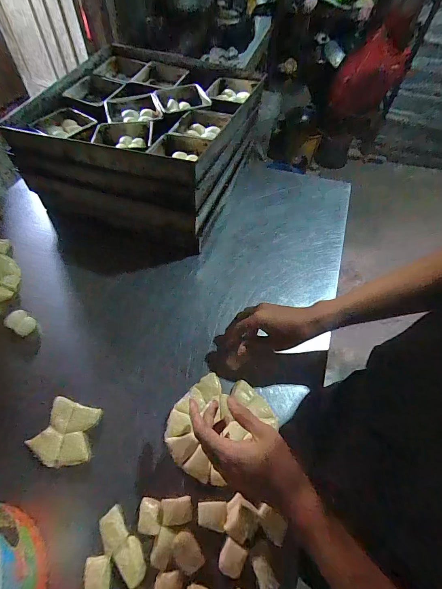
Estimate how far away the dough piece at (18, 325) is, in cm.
56.0
